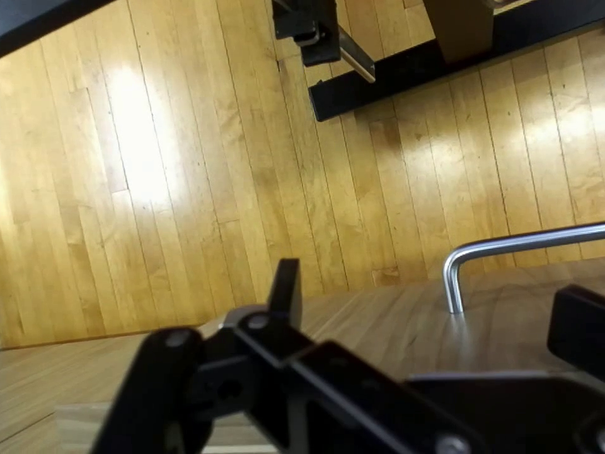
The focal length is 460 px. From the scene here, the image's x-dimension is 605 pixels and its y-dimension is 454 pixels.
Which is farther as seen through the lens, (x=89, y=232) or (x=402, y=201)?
(x=89, y=232)

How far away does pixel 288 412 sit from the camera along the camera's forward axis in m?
0.10

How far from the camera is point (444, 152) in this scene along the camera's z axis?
88.0 cm

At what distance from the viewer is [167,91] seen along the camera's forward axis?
3.643ft

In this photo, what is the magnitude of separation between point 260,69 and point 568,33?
60.0 cm

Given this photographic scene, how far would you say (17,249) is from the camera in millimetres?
1329

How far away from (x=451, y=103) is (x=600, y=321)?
0.82 m

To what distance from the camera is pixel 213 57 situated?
105.8cm

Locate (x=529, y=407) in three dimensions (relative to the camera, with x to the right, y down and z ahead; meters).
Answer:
(0.044, 0.035, 0.086)

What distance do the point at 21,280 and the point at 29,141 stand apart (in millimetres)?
380

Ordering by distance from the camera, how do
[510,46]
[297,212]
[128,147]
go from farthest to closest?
1. [128,147]
2. [297,212]
3. [510,46]

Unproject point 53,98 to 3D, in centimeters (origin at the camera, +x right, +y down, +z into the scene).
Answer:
(-63.6, -33.2, 124.1)

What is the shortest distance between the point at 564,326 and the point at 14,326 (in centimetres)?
151.9

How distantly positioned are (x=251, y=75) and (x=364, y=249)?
1.494 feet

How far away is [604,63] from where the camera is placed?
77.1 centimetres

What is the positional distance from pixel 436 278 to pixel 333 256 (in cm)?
21.8

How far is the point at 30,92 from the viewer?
126.8 cm

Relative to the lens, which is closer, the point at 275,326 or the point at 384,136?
the point at 275,326

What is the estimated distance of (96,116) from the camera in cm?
119.6

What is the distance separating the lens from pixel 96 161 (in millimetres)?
1205

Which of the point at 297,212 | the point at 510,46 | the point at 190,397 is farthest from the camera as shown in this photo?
the point at 297,212

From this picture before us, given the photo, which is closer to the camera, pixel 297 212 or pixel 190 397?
pixel 190 397

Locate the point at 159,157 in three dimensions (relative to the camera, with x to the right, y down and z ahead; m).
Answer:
(-0.338, -0.165, 1.131)
